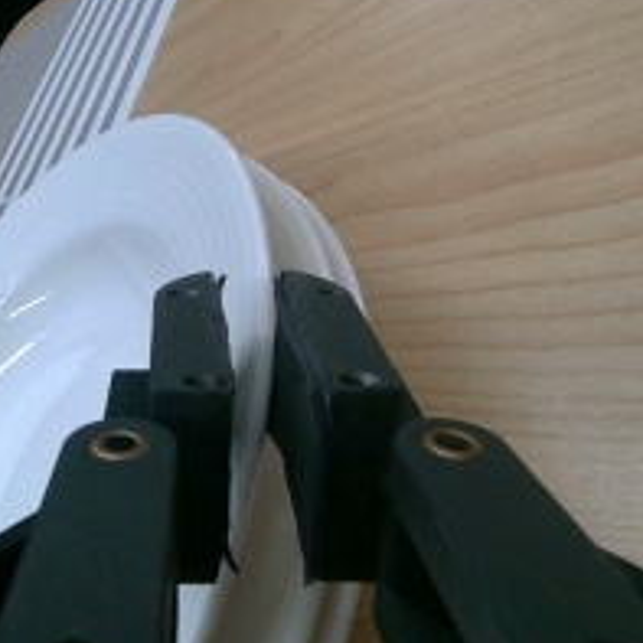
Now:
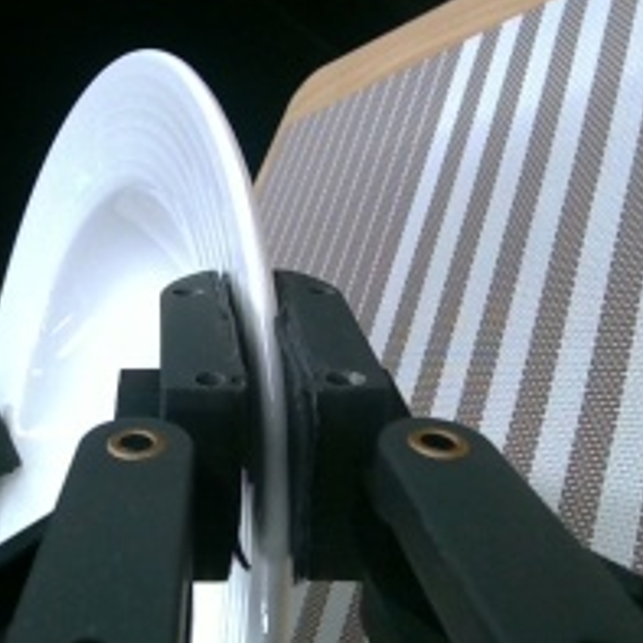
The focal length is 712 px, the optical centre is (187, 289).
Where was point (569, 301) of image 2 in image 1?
[98, 75]
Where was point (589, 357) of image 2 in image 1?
[97, 92]
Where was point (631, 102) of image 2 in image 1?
out of view
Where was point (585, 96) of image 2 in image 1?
out of view
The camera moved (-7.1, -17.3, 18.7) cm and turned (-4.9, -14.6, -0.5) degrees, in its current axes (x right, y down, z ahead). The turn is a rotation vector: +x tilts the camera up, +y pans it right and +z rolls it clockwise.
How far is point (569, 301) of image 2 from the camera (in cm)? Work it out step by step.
Match in image 1: (98, 75)
Lens distortion: small
Without the rotation = (98, 75) rotated by (4.9, 14.6, 0.5) degrees = (283, 6)
Disparity in y = 6 - 301 = -295 px
Pixels from centre = 6 - 289 = -283 px
Depth = (focal length · move down - pixels from centre · move ahead) / disparity = (712 · (-17.3) - (-283) · 18.7) / (-295) = (-12317.6 - (-5292.1)) / (-295) = -7025.5 / (-295) = 23.8 cm
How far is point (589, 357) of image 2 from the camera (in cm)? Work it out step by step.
Match in image 1: (97, 92)
Lens distortion: small
Without the rotation = (97, 92) rotated by (4.9, 14.6, 0.5) degrees = (282, 24)
Disparity in y = 24 - 357 = -333 px
Pixels from centre = 24 - 289 = -265 px
Depth = (focal length · move down - pixels from centre · move ahead) / disparity = (712 · (-17.3) - (-265) · 18.7) / (-333) = (-12317.6 - (-4955.5)) / (-333) = -7362.1 / (-333) = 22.1 cm
